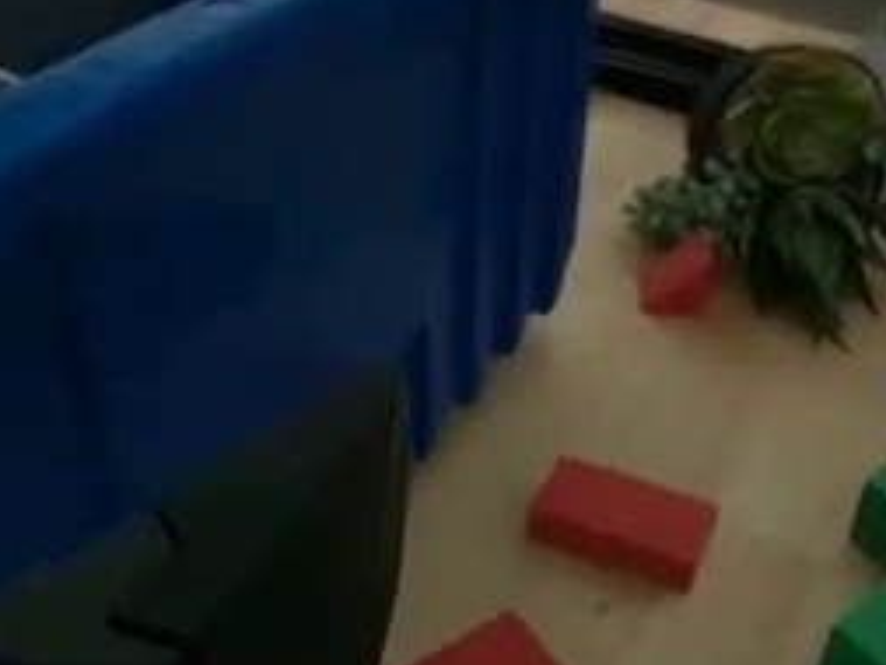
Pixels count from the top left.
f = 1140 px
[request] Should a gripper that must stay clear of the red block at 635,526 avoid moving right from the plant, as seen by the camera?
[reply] no
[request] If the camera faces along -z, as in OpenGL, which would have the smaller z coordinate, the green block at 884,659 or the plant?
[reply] the plant
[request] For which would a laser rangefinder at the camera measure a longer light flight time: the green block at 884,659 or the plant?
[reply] the plant
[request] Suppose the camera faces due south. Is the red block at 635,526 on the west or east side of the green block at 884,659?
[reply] east
